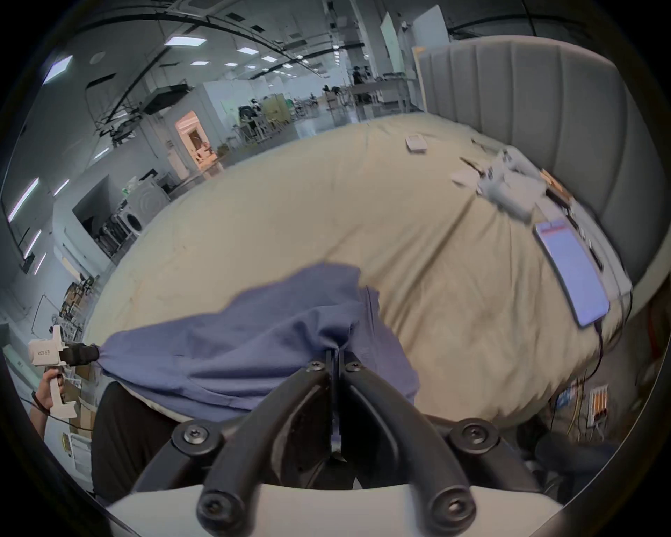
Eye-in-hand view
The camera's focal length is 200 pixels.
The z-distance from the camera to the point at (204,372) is 0.159m.
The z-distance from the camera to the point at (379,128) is 0.662m.
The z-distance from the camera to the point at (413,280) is 0.205m.
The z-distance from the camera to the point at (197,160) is 5.513m.
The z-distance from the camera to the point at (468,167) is 0.328m.
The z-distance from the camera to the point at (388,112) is 3.301m.
